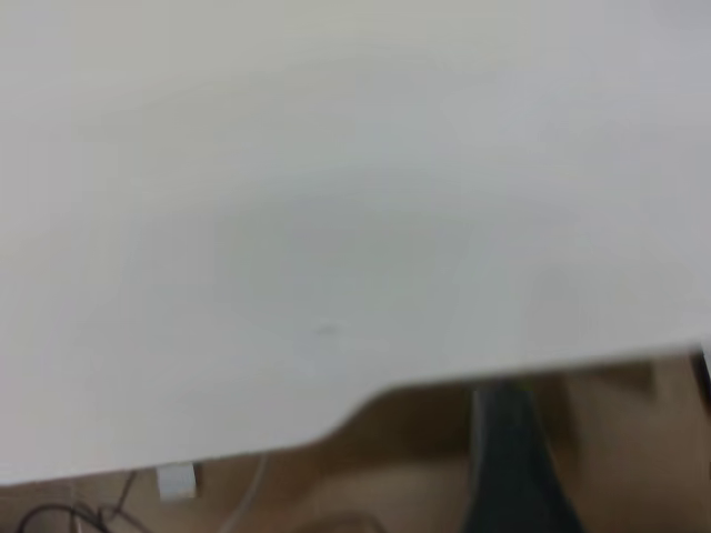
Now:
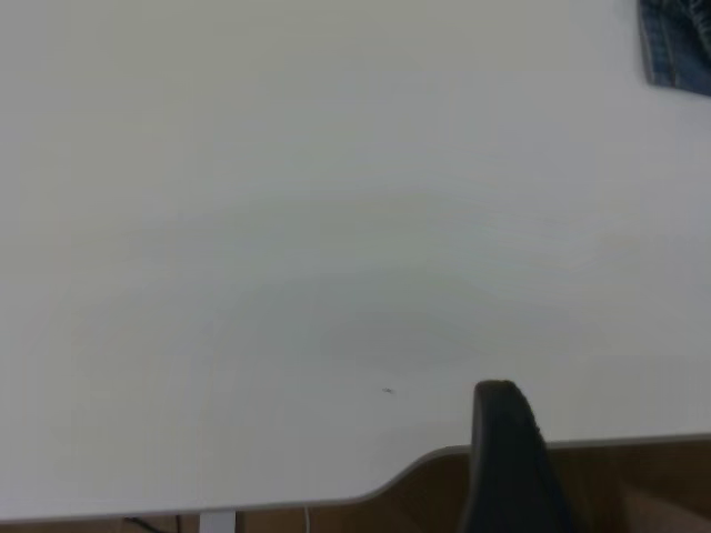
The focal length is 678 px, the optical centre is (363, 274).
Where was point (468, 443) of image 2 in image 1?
[408, 379]
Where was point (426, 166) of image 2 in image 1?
[350, 77]
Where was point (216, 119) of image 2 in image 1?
[107, 29]
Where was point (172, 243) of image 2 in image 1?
[72, 181]
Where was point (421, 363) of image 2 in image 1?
[357, 299]
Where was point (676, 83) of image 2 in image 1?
out of view
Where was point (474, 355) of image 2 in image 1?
[411, 287]
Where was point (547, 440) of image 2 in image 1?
[487, 369]
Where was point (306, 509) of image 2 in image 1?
[246, 459]
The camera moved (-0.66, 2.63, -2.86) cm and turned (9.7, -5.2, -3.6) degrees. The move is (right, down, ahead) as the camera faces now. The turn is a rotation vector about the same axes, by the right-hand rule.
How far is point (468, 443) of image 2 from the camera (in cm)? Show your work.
Match in image 1: (408, 379)
Lens distortion: small
With the camera's turn undone = (408, 379) rotated by (-9.7, 5.2, 3.6) degrees = (463, 507)
Shift in y = 507 - 443 = 64 px
Pixels from centre = 507 - 274 = 233 px
Depth = (focal length * move down - pixels from centre * move ahead) / shift = (678 * 2.63 - 233 * (-2.86)) / 64 = (1783.14 - (-666.38)) / 64 = 2449.52 / 64 = 38.3 cm
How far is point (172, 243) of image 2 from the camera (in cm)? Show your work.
Match in image 1: (72, 181)
Lens distortion: small
With the camera's turn undone = (72, 181) rotated by (-9.7, 5.2, 3.6) degrees = (148, 282)
Shift in y = 282 - 243 = 39 px
Pixels from centre = 282 - 274 = 8 px
Depth = (focal length * move down - pixels from centre * move ahead) / shift = (678 * 2.63 - 8 * (-2.86)) / 39 = (1783.14 - (-22.88)) / 39 = 1806.02 / 39 = 46.3 cm
